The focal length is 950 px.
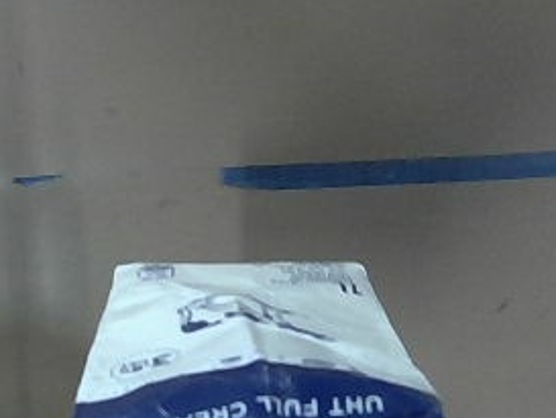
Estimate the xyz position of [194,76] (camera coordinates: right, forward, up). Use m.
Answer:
(-0.032, 0.364, 0.050)

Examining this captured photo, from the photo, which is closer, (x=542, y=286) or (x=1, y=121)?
(x=1, y=121)

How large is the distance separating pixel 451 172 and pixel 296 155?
6.1cm

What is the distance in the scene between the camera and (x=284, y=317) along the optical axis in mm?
201

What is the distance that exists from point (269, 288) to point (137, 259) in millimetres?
158

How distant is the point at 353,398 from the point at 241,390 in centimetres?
1.9

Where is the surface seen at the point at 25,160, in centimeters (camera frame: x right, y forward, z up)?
(-9.8, 36.2, 1.9)

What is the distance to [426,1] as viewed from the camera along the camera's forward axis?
14.49 inches

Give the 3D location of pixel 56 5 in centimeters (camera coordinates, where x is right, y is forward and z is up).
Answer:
(-8.4, 35.7, 7.6)

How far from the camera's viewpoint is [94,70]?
1.182 feet

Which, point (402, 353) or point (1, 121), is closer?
point (402, 353)

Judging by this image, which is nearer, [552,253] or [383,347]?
[383,347]

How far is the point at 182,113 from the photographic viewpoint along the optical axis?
0.365 meters

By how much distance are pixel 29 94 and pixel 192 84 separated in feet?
0.204

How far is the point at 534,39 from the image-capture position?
373mm

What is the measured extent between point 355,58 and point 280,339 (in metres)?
0.202

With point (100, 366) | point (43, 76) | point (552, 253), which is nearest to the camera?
point (100, 366)

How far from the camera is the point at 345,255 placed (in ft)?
1.231

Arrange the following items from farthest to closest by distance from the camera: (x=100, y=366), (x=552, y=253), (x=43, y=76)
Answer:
1. (x=552, y=253)
2. (x=43, y=76)
3. (x=100, y=366)

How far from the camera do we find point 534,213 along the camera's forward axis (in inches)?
14.96

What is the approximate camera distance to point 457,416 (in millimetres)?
386

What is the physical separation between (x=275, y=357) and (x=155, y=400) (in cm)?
2.5

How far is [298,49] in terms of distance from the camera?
366 millimetres
